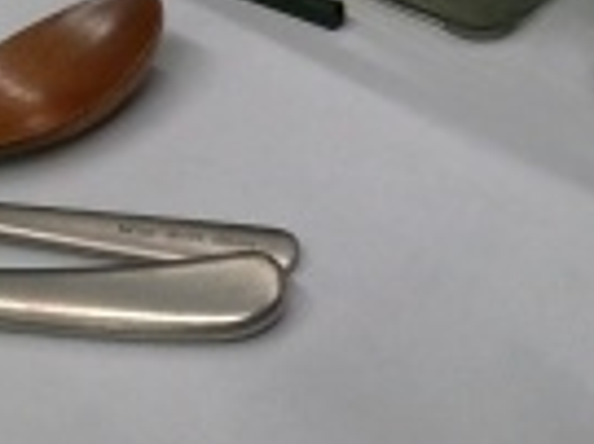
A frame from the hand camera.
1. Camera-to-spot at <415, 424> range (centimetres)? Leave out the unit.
16.8
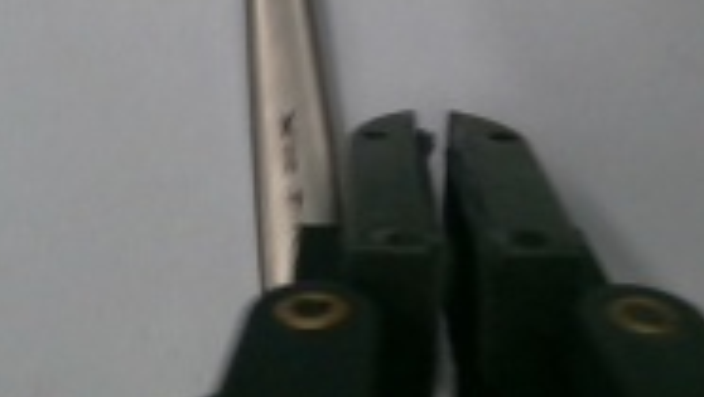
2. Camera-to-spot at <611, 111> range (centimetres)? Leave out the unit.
11.4
